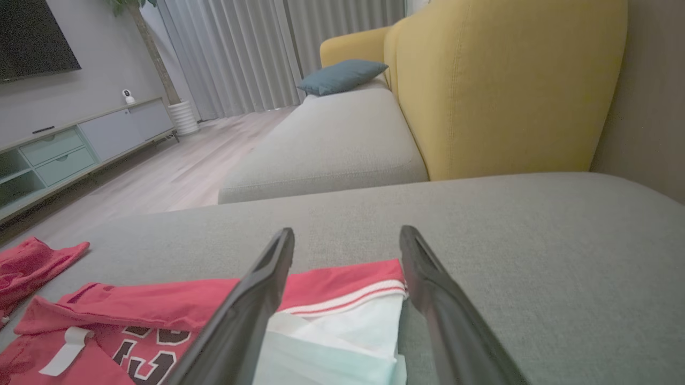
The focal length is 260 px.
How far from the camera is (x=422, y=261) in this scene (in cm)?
8.8

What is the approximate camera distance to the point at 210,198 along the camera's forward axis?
4.890ft

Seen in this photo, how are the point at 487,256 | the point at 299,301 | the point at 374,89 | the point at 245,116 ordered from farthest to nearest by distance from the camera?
the point at 245,116 → the point at 374,89 → the point at 487,256 → the point at 299,301

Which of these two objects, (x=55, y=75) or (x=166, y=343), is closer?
(x=166, y=343)

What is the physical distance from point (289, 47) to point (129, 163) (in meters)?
2.297

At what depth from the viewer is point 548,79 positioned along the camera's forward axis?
1.421ft

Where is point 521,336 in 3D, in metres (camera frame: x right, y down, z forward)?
(0.142, 0.097, 0.204)

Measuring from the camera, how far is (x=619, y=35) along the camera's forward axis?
392 millimetres

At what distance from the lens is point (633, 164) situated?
43.6cm

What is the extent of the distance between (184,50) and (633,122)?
4.474 m

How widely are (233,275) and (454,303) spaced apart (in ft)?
0.975

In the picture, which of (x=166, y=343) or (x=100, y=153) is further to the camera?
(x=100, y=153)

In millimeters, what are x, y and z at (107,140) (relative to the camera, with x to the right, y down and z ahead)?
(-1973, -613, 2138)

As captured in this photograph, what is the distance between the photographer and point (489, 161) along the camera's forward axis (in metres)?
0.524

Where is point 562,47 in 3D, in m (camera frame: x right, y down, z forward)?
(0.354, -0.269, 0.407)

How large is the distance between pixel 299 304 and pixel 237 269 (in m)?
0.119

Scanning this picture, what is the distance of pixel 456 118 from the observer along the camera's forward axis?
0.503m

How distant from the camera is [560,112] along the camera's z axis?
45.9 cm

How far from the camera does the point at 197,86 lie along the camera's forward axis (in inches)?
144.92

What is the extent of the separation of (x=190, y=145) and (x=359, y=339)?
3.092 m

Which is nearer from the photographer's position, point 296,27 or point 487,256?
point 487,256

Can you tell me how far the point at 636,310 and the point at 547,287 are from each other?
6.5 cm

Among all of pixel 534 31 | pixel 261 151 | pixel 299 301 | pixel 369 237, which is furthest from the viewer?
pixel 261 151
